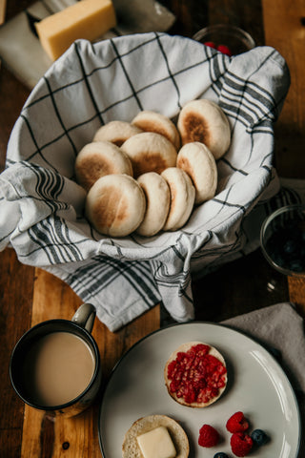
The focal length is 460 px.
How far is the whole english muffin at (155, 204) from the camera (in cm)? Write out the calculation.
Endpoints: (154, 172), (153, 236)
Actual span ≈ 11.2 cm
Apparent span = sqrt((154 - 153)^2 + (236 - 172)^2) = 64 px
Distance = focal length * actual span / apparent span = 460 * 11.2 / 64 = 80.5 cm
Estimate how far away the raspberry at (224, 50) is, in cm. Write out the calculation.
Endpoints: (217, 47), (231, 54)
Actual span ≈ 3.6 cm
Apparent span = sqrt((231 - 217)^2 + (54 - 47)^2) = 16 px
Distance = focal length * actual span / apparent span = 460 * 3.6 / 16 = 103.5 cm
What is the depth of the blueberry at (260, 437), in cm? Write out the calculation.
Endpoints: (256, 429), (263, 444)
Actual span ≈ 2.7 cm
Apparent span = sqrt((263 - 256)^2 + (444 - 429)^2) = 17 px
Distance = focal length * actual span / apparent span = 460 * 2.7 / 17 = 73.1 cm
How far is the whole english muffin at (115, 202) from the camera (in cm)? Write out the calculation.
Endpoints: (115, 174), (115, 237)
Actual span ≈ 11.1 cm
Apparent span = 237 - 174 = 63 px
Distance = focal length * actual span / apparent span = 460 * 11.1 / 63 = 81.0 cm
